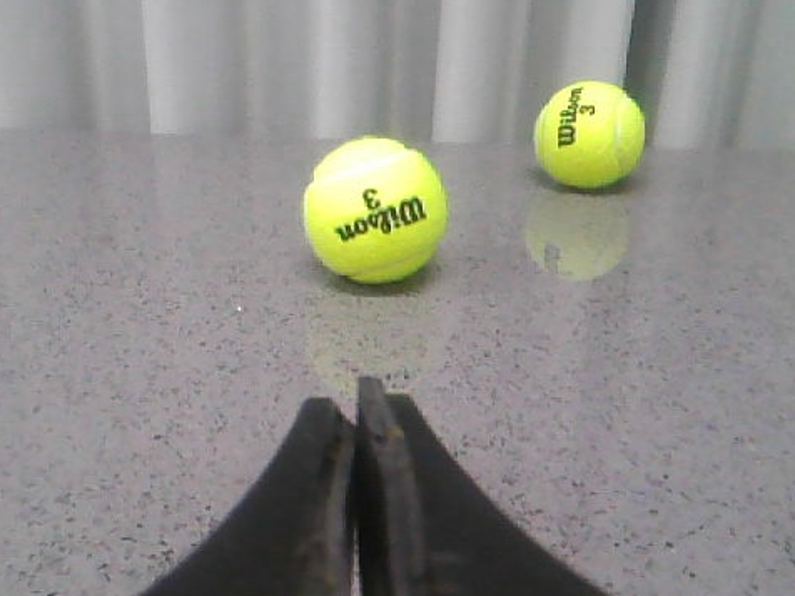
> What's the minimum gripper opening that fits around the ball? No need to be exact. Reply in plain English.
Measured across, the ball comes to 7cm.
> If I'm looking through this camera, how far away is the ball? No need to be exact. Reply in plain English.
Relative to the camera, the ball sits at a depth of 36cm.
